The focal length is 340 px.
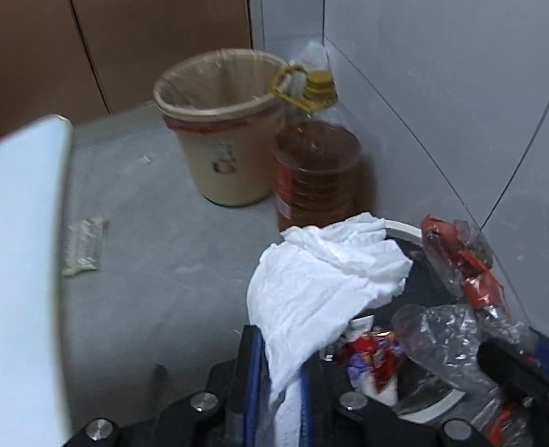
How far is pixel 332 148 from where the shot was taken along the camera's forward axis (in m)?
0.567

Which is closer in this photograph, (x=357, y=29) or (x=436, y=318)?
(x=436, y=318)

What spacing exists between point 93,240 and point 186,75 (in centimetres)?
44.1

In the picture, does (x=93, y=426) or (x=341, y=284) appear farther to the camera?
(x=341, y=284)

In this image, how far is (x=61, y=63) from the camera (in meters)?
0.749

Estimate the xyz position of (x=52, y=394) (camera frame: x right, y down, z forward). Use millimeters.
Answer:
(-99, 74, 114)

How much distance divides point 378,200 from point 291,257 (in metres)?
0.548

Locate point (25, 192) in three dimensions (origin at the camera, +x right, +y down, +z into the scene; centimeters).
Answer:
(-17.3, -2.4, 19.2)

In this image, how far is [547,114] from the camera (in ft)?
0.705

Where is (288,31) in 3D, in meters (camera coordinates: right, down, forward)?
(0.030, -0.443, 0.701)

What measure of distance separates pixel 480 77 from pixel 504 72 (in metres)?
0.038

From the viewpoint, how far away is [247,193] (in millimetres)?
740

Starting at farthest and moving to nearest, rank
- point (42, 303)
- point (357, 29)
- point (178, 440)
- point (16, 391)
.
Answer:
point (357, 29) > point (42, 303) > point (16, 391) > point (178, 440)

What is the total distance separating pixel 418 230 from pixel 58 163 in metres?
0.391

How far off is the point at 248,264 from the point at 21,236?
0.539 m

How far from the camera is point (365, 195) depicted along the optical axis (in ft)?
2.292

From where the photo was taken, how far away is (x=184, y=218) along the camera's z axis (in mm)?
777

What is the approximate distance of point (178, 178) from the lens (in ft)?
2.825

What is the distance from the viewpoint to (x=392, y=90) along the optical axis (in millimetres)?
489

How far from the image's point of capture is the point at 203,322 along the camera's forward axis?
0.616m

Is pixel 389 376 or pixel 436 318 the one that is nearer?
pixel 436 318

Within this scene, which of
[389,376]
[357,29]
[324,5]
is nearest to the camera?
[389,376]

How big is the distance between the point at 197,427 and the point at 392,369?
1.334 ft
